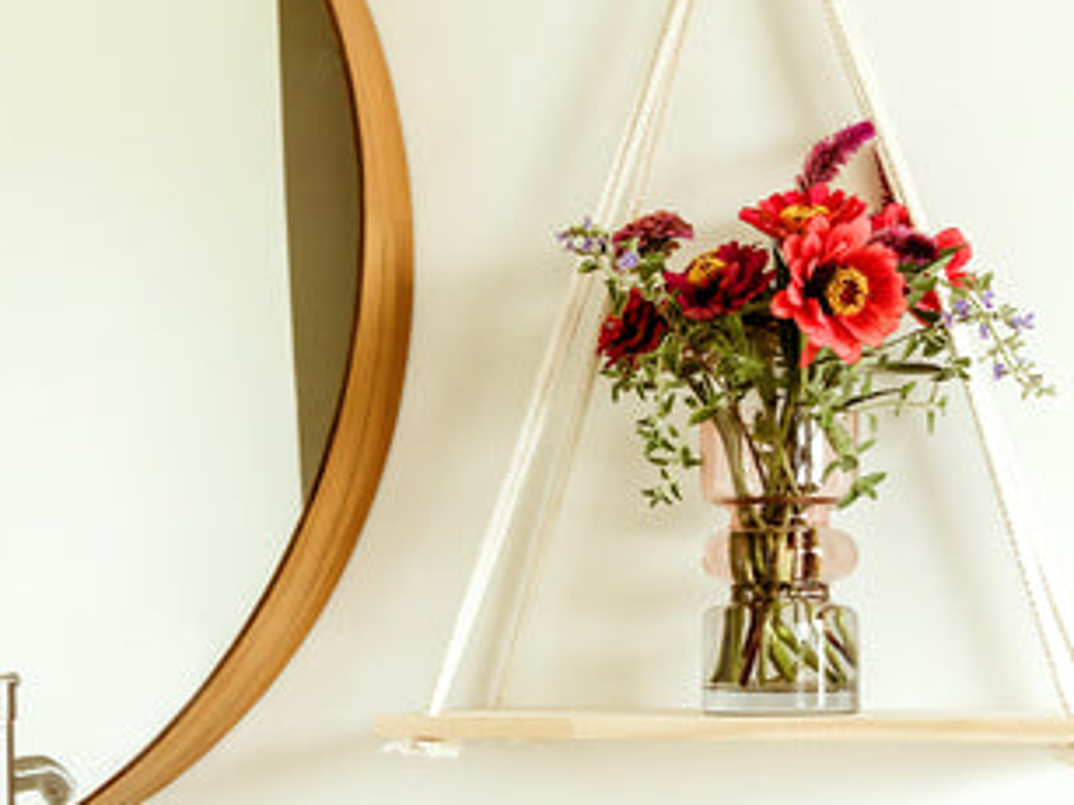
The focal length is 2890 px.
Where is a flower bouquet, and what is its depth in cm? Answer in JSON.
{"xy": [792, 390], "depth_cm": 159.6}
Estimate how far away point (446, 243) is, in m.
1.782
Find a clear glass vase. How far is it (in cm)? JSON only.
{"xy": [774, 572], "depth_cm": 159.8}
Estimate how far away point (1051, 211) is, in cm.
167.8
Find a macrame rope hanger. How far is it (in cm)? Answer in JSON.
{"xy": [627, 190], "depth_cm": 173.5}
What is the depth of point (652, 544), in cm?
173.0
